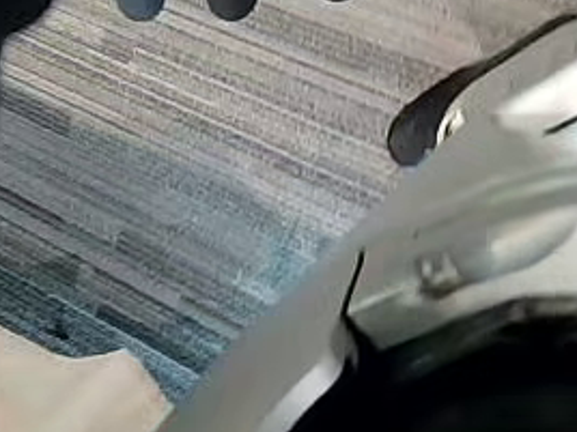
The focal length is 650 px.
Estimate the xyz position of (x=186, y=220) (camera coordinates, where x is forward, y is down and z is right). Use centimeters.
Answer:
(76.1, 0.5, -12.1)

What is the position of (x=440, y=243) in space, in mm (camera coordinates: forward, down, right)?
(152, 6, 33)

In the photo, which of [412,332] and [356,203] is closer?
[412,332]

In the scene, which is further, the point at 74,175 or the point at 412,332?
the point at 74,175

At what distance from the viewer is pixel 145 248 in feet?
2.610

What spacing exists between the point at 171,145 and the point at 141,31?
132 mm

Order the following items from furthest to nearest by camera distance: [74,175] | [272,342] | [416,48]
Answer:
1. [74,175]
2. [416,48]
3. [272,342]

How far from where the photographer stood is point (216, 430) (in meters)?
0.112

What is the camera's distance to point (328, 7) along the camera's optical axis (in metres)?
0.621

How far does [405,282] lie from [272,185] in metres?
0.568

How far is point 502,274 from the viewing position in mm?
148

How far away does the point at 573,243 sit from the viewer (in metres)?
0.153

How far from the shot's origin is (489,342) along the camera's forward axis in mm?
145

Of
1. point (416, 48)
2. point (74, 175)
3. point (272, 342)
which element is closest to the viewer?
point (272, 342)

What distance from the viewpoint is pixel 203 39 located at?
2.197 ft

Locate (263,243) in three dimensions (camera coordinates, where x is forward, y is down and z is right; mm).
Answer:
(742, 31, -29)

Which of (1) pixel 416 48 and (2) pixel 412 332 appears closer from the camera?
(2) pixel 412 332

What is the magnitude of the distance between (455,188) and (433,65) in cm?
47.0

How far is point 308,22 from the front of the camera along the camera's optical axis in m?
0.632

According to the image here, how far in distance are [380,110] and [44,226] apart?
0.469 m

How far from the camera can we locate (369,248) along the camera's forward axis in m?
0.152

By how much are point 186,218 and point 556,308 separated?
63.8cm

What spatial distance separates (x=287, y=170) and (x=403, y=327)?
559mm
